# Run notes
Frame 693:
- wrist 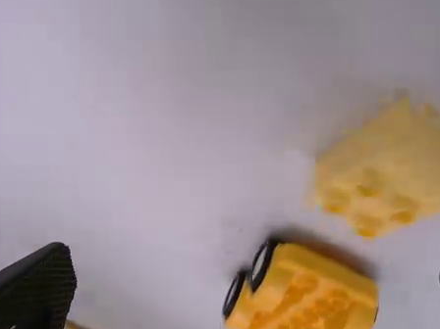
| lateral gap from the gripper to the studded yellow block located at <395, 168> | Right by 0.044 m. |
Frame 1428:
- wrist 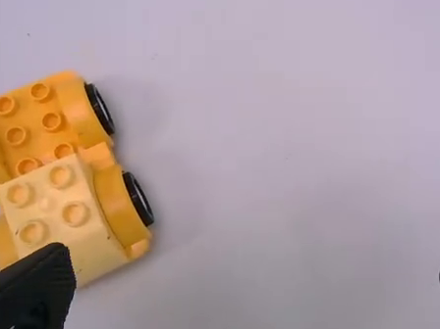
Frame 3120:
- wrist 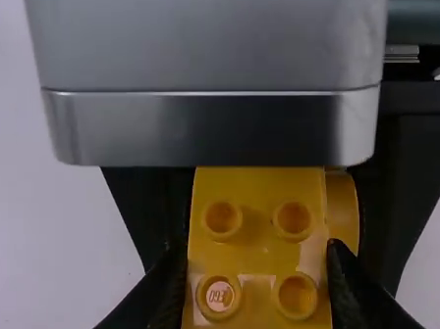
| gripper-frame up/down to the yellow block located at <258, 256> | Up by 0.010 m. |
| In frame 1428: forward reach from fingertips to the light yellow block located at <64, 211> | 0.045 m. |
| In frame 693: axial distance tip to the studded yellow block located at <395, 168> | 0.033 m. |
